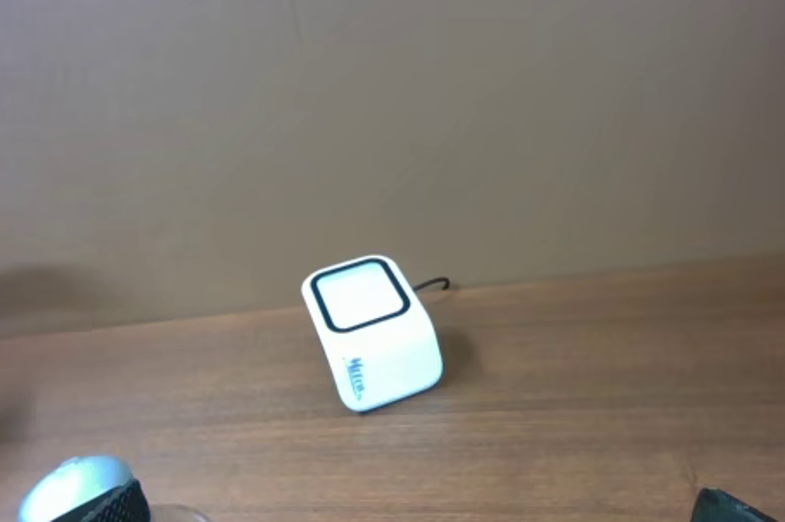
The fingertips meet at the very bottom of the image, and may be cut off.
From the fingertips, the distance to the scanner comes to 14.0 inches.
